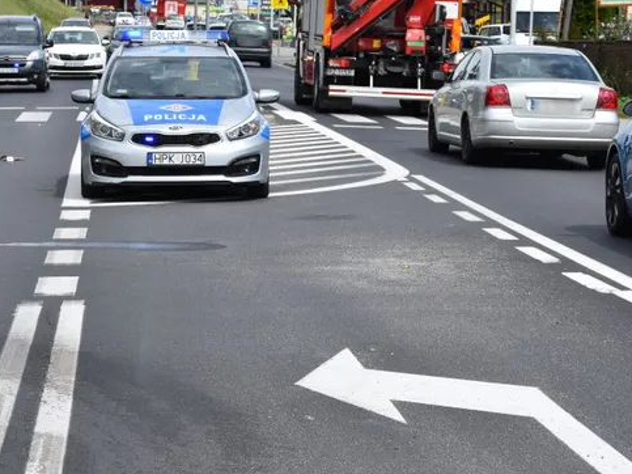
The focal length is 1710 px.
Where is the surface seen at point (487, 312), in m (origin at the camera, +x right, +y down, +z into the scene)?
(0.97, 0.42, 9.71)

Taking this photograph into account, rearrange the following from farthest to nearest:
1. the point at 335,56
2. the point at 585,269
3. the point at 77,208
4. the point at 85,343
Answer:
the point at 335,56 → the point at 77,208 → the point at 585,269 → the point at 85,343

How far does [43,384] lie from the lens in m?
7.49

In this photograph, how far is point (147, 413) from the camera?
6.95 m

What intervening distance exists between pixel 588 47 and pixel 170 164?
1007 inches

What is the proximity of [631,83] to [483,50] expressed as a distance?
17.2 metres

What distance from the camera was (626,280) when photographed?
36.8 feet

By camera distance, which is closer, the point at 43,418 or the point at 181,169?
the point at 43,418

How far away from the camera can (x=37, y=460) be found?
6.13 metres

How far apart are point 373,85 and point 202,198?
650 inches

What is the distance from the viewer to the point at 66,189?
1774 centimetres

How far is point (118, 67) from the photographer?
1770 centimetres

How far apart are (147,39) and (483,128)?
13.9ft

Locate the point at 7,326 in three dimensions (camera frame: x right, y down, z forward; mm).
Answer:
(-1633, 475, 9018)

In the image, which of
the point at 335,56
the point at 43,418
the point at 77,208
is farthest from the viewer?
the point at 335,56

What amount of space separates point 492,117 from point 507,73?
91 cm

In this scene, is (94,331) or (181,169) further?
(181,169)

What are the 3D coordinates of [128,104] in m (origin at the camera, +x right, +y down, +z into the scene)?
(-1.86, -1.32, 16.91)

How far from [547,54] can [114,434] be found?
1601cm

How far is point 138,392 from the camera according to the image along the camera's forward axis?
7.35 meters

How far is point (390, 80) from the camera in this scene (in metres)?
33.1

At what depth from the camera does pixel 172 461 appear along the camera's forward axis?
6.15 m

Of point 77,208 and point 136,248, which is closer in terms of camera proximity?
point 136,248
